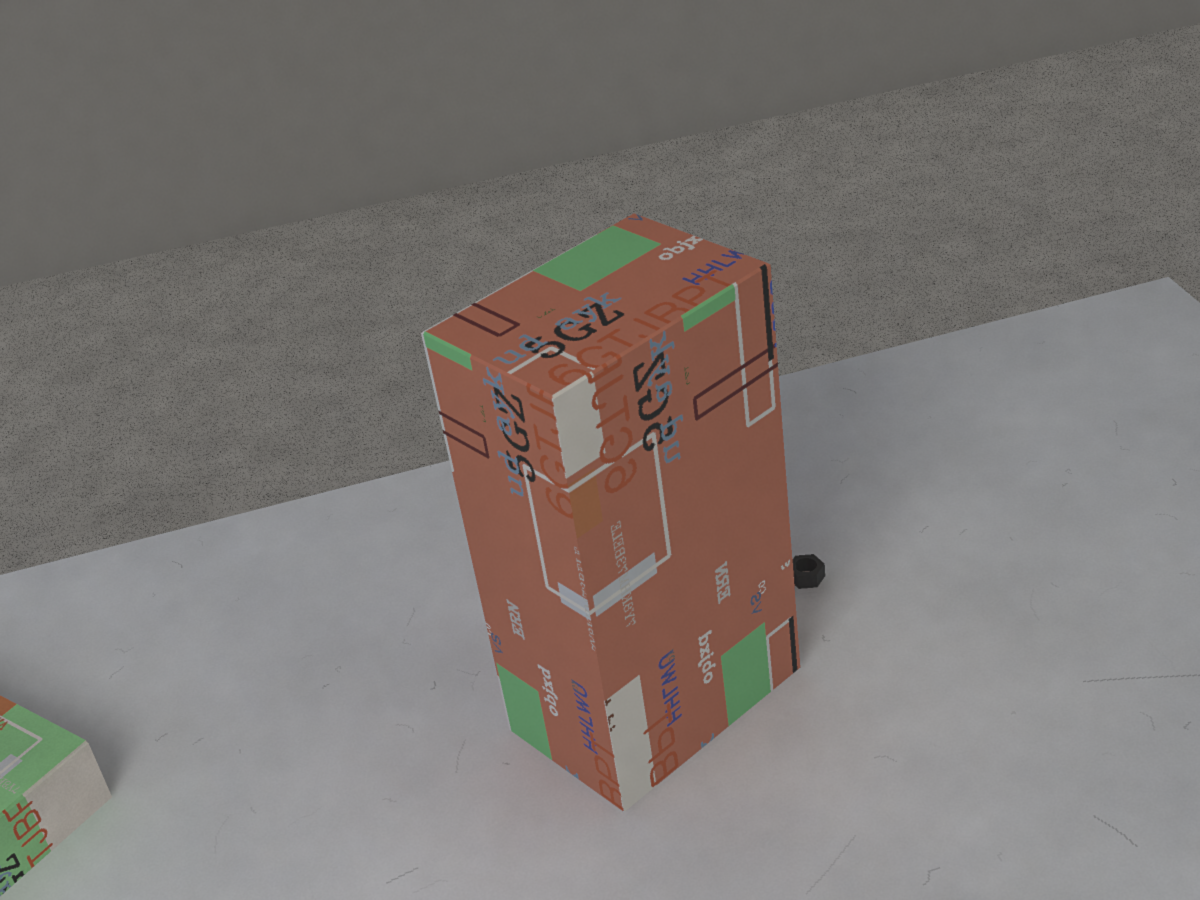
**Question:** Measure how far the nut @ (810, 566) and point (259, 257) are from each other. Measure in metres.
**Answer:** 2.298

**Question:** in the picture how much farther away the nut @ (810, 566) is than the box @ (624, 497)
Measure in metres.
**Answer:** 0.151

**Question:** Of the two, point (817, 571) and point (650, 613), which is closest to the camera?
**Answer:** point (650, 613)

**Question:** Is the camera more than 0.9m away from point (906, 675)? (yes/no)
**Answer:** no

